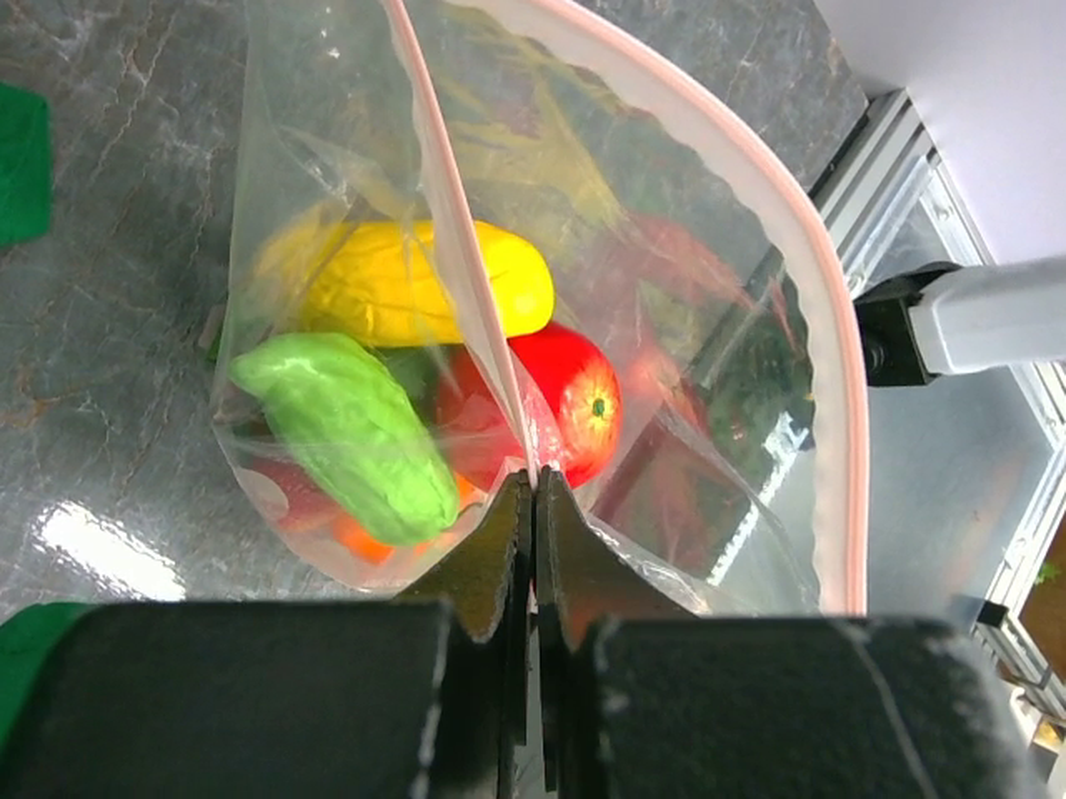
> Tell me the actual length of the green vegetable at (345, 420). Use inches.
3.7 in.
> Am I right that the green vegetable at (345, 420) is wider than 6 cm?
No.
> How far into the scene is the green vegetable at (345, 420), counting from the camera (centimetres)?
23.5 cm.
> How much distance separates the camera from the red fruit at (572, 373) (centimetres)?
26.7 cm.
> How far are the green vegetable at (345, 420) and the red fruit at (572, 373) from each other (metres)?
0.091 m.
